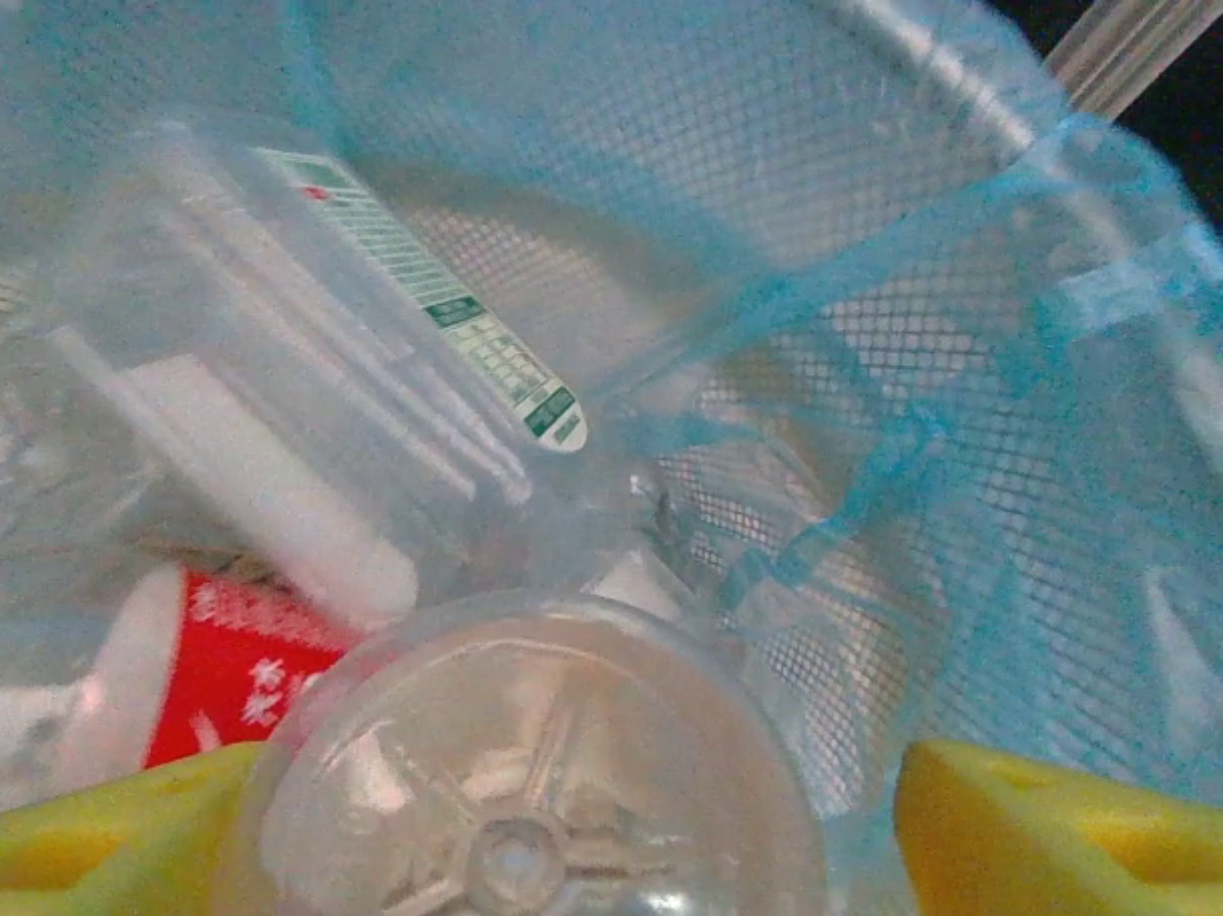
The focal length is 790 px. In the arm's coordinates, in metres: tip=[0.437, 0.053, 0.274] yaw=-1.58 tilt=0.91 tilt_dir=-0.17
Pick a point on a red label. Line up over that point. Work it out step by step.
Red label: at (241, 690)
Spot straight below the gripper: (595, 782)
Offset right in the image: about -0.049 m
Offset up in the image: about 0.017 m
Image right, in the arm's axes = (cos(yaw), sin(yaw)) = (cos(-1.58), sin(-1.58)) = (-0.009, -1.000)
Image up, in the arm's axes = (-sin(yaw), cos(yaw)) = (1.000, -0.009)
Move = offset right * image right + offset up * image up = -0.049 * (-0.009, -1.000) + 0.017 * (1.000, -0.009) = (0.017, 0.049) m
Target = tip + move = (0.437, 0.053) + (0.017, 0.049) = (0.454, 0.102) m
Length of the move = sqrt(0.017^2 + 0.049^2) = 0.052 m
Lined up before the move (within 0.02 m)? 0.052 >= 0.02, so no
